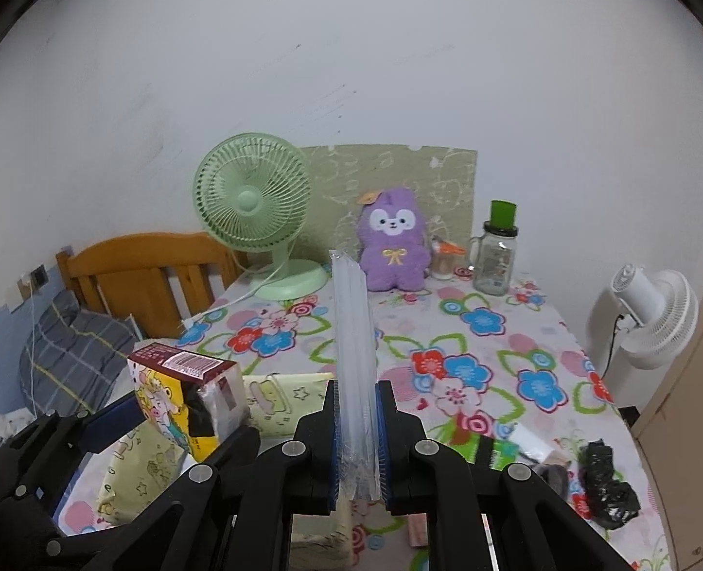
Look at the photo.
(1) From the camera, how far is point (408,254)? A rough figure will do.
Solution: 57 cm
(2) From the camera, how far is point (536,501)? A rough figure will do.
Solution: 5 cm
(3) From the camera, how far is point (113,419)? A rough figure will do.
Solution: 11 cm
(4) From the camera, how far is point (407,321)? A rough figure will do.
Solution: 49 cm
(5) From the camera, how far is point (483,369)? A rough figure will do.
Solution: 38 cm
